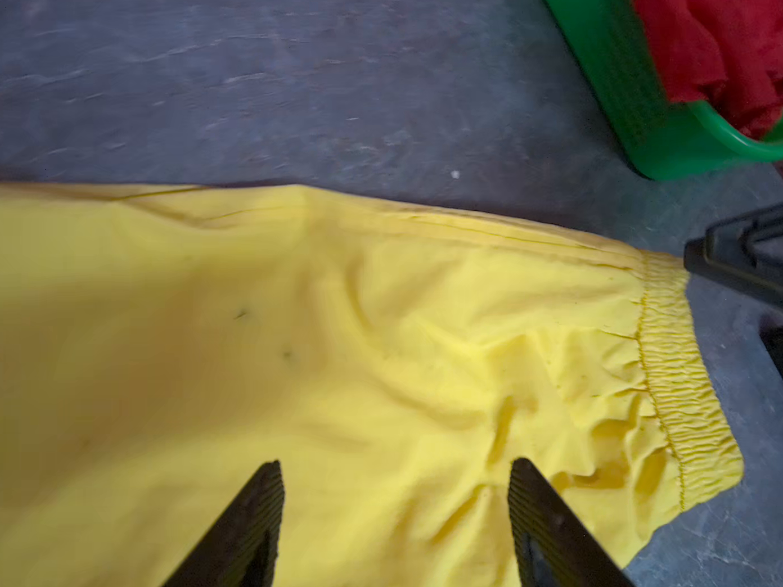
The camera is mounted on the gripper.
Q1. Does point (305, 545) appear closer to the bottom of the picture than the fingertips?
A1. yes

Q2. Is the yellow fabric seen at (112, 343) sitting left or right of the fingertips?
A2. left

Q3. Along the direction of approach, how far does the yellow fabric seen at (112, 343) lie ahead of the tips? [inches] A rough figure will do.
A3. 4

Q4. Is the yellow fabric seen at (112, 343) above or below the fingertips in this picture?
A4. above

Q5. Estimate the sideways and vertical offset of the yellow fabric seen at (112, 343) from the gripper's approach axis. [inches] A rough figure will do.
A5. 6 to the left, then 2 down

